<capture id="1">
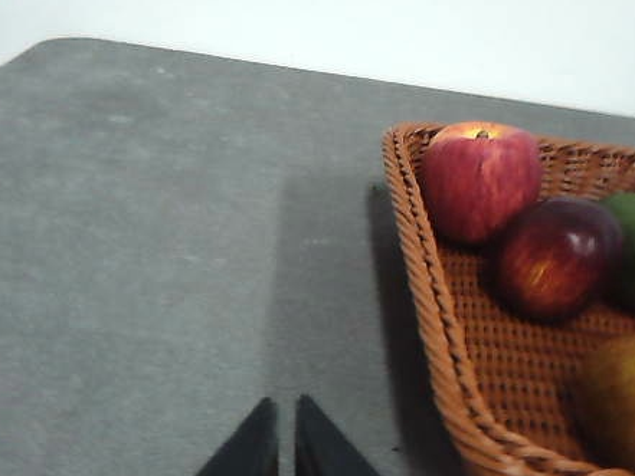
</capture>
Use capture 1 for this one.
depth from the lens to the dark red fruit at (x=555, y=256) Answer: Roughly 0.324m.
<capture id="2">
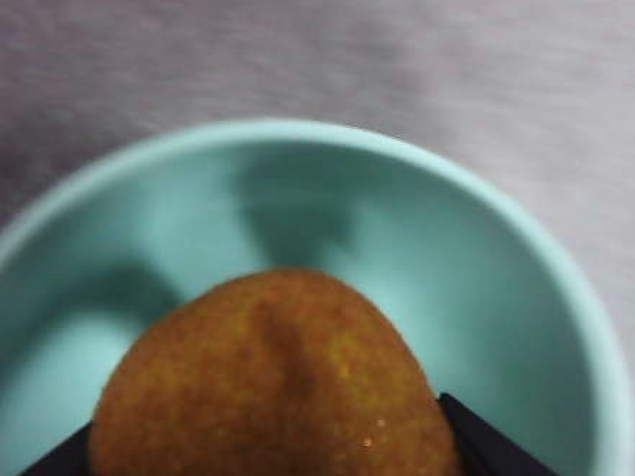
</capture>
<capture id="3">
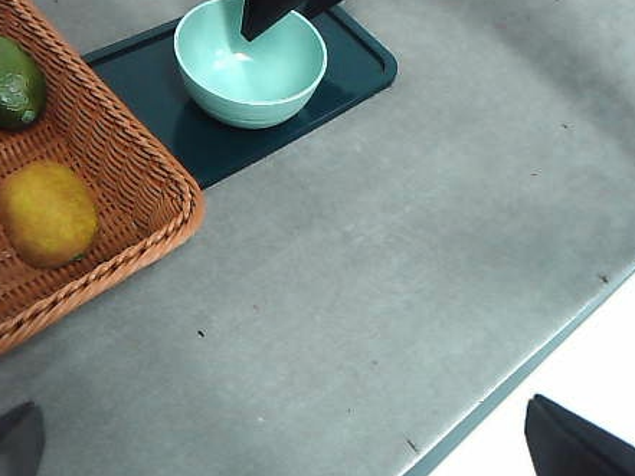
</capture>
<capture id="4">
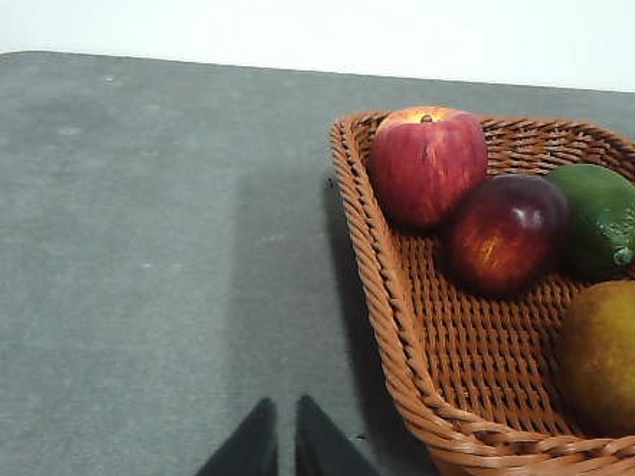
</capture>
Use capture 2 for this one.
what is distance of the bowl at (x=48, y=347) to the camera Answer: Roughly 0.157m.
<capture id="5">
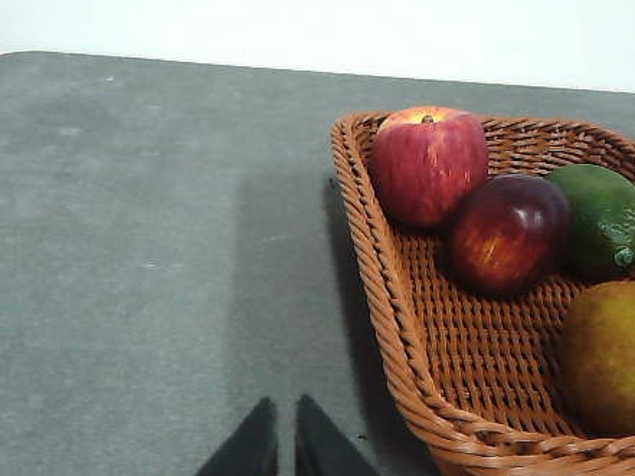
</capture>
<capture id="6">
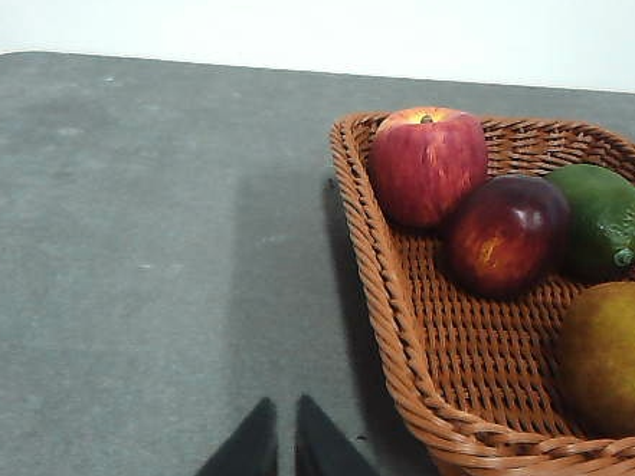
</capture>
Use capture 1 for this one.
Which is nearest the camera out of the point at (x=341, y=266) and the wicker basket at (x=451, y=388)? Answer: The wicker basket at (x=451, y=388).
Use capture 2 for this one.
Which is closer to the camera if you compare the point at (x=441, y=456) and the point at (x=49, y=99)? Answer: The point at (x=441, y=456).
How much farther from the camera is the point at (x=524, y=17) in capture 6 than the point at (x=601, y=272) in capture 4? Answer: 0.345m.
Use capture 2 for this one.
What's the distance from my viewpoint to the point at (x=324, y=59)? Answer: Roughly 0.159m.
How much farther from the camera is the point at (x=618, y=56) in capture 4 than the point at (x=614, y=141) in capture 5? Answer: 0.300m.
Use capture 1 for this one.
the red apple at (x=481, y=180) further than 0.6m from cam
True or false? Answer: False.
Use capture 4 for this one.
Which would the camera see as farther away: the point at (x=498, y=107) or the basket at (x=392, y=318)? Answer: The point at (x=498, y=107).
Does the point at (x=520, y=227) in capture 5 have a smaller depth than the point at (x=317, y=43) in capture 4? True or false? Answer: True.
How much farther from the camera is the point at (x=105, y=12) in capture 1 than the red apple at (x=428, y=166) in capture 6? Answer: 0.306m.
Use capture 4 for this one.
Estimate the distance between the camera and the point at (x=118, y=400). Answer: Roughly 0.274m.
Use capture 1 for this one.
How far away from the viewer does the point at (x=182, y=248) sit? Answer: Roughly 0.374m.
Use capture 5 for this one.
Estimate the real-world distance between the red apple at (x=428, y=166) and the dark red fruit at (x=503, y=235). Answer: Roughly 0.065m.
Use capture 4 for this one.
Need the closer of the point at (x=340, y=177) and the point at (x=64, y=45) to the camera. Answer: The point at (x=340, y=177).
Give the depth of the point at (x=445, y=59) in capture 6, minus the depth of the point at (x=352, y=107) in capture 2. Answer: 0.559m.
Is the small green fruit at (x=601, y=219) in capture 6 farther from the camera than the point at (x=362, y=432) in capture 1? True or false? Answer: True.
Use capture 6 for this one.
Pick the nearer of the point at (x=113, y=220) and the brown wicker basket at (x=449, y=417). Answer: The brown wicker basket at (x=449, y=417).
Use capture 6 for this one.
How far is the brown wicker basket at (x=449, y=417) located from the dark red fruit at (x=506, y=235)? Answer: Roughly 0.146m.
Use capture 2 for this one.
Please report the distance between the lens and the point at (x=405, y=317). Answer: Roughly 0.168m.
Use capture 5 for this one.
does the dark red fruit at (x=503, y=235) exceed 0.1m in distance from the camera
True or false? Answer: True.
